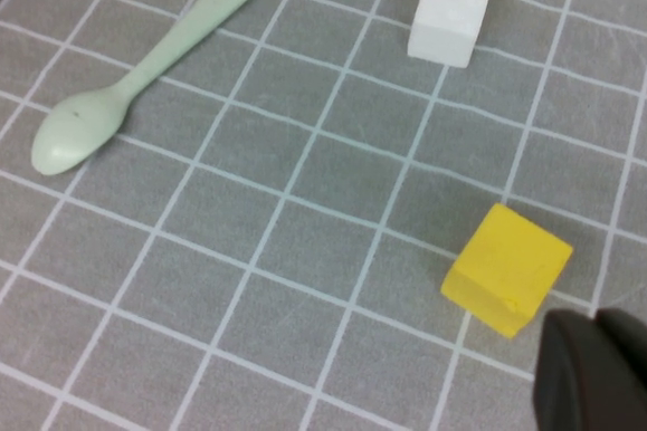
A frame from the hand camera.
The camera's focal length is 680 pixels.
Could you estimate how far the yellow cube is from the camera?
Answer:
about 263 mm
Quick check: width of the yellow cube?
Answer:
about 34 mm
